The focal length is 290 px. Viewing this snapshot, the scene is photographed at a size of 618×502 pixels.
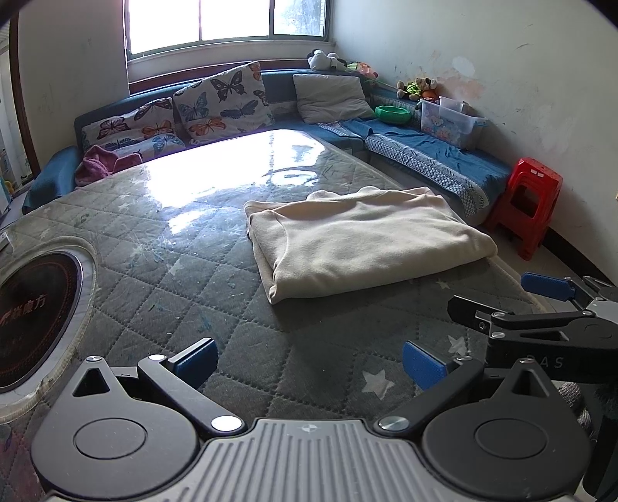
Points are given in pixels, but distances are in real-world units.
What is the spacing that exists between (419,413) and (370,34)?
2.90 m

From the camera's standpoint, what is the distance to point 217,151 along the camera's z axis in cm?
52.6

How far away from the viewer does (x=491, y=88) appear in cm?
130.0

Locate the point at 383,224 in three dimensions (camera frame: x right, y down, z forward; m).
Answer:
(0.083, -0.053, 0.312)

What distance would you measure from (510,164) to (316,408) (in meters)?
2.02

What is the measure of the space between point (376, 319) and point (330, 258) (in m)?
0.07

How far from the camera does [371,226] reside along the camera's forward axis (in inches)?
12.06

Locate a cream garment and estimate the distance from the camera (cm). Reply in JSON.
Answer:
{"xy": [363, 239], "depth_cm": 28.6}

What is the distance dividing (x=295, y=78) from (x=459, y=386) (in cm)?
219.5

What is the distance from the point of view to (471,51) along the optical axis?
4.137 ft

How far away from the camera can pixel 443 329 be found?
0.778 feet

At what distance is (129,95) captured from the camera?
132.6cm

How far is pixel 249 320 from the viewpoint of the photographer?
238 mm

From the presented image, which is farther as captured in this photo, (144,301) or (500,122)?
(500,122)

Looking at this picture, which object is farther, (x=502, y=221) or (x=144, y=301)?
(x=502, y=221)

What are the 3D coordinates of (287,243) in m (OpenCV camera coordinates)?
(-0.021, -0.026, 0.266)

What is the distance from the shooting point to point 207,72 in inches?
67.31

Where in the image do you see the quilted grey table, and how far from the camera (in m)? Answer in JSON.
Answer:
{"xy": [162, 270], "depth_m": 0.276}

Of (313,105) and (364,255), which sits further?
(313,105)

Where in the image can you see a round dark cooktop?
[35,309]

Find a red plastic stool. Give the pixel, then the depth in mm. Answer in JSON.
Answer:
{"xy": [529, 201], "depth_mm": 1254}
